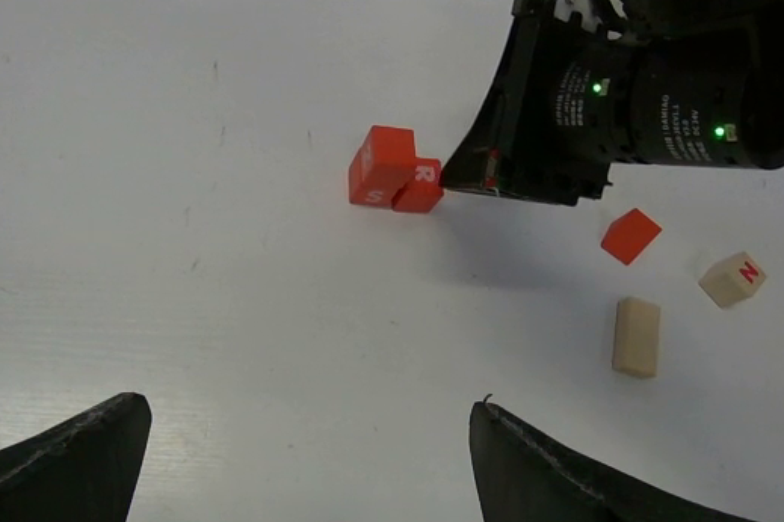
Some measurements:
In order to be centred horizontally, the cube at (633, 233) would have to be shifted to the left.
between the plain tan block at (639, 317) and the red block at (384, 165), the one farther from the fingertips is the plain tan block.
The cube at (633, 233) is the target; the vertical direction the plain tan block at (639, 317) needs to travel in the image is up.
